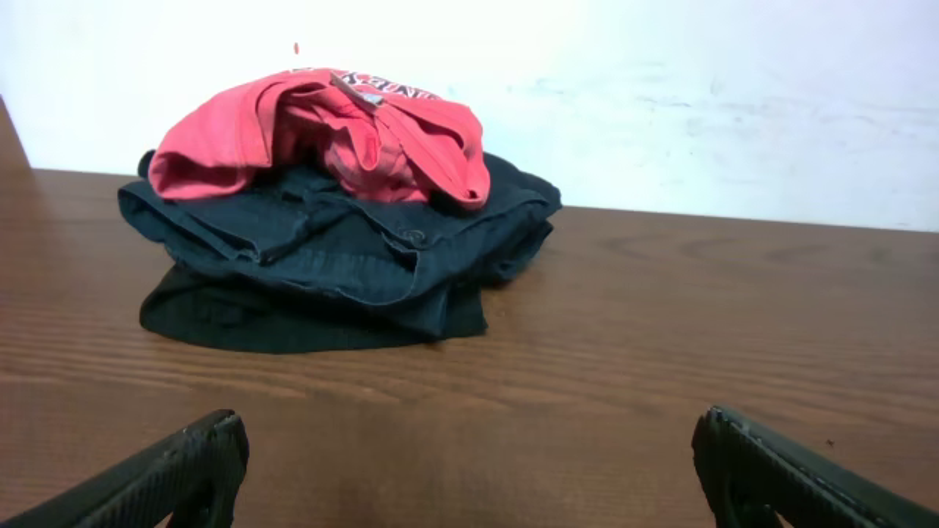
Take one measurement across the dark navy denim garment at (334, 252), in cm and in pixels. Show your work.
True span ~ 30.2 cm
Edges: (177, 262), (543, 239)
Span in the image = sqrt((543 - 177)**2 + (262 - 239)**2) = 367 px
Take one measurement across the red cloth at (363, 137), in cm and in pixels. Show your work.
True span ~ 21.0 cm
Edges: (169, 131), (480, 142)
Span in the image = sqrt((480 - 169)**2 + (142 - 131)**2) = 311 px
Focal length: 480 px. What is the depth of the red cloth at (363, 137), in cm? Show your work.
Distance = focal length * true span / span in the image = 480 * 21.0 / 311 = 32.4 cm
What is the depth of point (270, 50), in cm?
52.9
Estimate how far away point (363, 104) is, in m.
0.308
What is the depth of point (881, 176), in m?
0.616
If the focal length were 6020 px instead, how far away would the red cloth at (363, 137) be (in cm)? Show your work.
Distance = focal length * true span / span in the image = 6020 * 21.0 / 311 = 406.5 cm
